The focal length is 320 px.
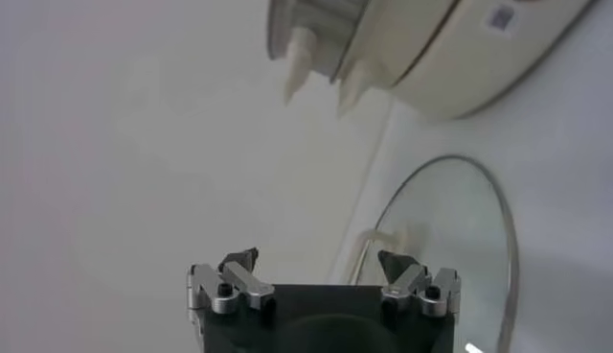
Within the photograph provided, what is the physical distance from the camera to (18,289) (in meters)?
0.597

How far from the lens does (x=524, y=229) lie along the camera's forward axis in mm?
222

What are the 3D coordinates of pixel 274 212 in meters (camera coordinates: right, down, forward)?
(-0.067, 0.068, 0.628)

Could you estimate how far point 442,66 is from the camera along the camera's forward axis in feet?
0.857

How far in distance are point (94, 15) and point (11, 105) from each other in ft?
0.741

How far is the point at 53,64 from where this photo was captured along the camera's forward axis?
0.577 m

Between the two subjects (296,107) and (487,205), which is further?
(296,107)

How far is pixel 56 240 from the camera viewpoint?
1.960 ft

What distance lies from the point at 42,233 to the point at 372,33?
69.3 centimetres

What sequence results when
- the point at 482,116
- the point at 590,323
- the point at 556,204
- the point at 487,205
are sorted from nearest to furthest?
1. the point at 590,323
2. the point at 556,204
3. the point at 487,205
4. the point at 482,116

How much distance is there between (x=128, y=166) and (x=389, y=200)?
48.6 centimetres

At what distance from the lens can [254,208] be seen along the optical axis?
2.049 feet

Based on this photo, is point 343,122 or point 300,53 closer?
point 300,53

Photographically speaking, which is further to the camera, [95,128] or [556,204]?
[95,128]

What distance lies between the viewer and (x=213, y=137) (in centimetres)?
61.0

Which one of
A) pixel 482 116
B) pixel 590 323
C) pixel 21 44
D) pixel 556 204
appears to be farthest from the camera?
pixel 21 44

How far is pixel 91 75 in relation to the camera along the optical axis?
585mm

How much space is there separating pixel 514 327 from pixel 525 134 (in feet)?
0.468

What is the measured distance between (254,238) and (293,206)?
10.0 centimetres

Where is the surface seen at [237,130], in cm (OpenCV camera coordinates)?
(-13.8, -9.1, 61.3)

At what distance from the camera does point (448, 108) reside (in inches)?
11.95

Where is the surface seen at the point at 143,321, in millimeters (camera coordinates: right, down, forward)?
(-328, 285, 620)

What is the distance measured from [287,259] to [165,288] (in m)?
0.249
